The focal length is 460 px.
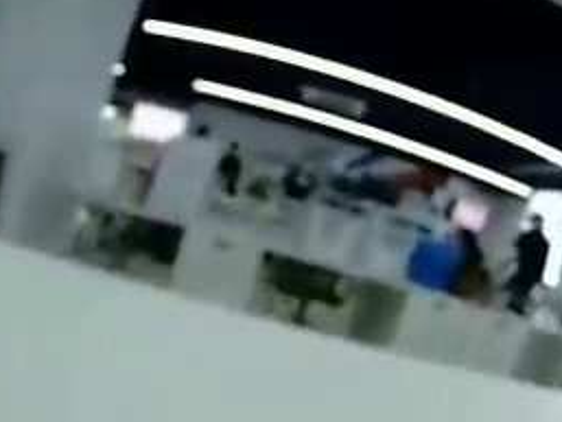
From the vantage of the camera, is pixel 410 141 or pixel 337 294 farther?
pixel 410 141

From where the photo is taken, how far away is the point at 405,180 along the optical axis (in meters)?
6.746

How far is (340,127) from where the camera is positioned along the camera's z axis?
6.791 m

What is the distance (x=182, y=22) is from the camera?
4975mm

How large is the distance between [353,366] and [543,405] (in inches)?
18.65

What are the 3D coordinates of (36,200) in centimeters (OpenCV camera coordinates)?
(-147.7, -11.1, 255.4)

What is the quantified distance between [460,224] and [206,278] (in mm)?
3808

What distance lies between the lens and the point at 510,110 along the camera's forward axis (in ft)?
16.025

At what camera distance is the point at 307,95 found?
6.422 m

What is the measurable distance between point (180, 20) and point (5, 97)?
3.153 m

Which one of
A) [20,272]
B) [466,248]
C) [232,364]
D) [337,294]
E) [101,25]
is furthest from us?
[466,248]

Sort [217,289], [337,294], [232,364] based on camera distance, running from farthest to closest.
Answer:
[337,294] > [217,289] > [232,364]

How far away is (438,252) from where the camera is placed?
246.1 cm

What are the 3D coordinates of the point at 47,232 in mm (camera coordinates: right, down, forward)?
(-1502, 98, 2734)

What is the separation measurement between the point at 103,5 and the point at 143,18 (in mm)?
2481

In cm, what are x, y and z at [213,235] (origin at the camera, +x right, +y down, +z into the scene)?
(-33.2, 11.5, 227.2)

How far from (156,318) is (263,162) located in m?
6.020

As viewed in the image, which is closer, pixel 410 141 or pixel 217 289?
pixel 217 289

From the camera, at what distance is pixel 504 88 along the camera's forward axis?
4434 millimetres

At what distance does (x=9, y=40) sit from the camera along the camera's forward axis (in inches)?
86.87

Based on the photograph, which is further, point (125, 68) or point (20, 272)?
point (125, 68)

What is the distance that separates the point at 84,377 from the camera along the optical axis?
0.493 metres

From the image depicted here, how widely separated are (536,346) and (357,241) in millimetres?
1382
